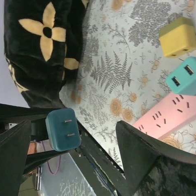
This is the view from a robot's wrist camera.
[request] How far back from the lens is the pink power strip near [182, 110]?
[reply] Along the camera's viewing axis, the pink power strip near [182, 110] is 255 millimeters out.
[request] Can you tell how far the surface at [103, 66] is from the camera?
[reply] The surface at [103, 66] has a depth from the camera of 452 millimeters.
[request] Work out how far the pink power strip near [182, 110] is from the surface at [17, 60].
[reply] The pink power strip near [182, 110] and the surface at [17, 60] sit about 420 millimeters from each other.
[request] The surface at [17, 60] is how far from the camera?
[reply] The camera is separated from the surface at [17, 60] by 472 millimeters.
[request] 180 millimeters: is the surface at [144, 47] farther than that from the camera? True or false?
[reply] True.
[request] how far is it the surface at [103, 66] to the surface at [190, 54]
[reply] The distance separating the surface at [103, 66] and the surface at [190, 54] is roughly 215 millimeters.
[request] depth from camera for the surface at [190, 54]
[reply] From the viewpoint of this photo, the surface at [190, 54] is 276 millimeters away.
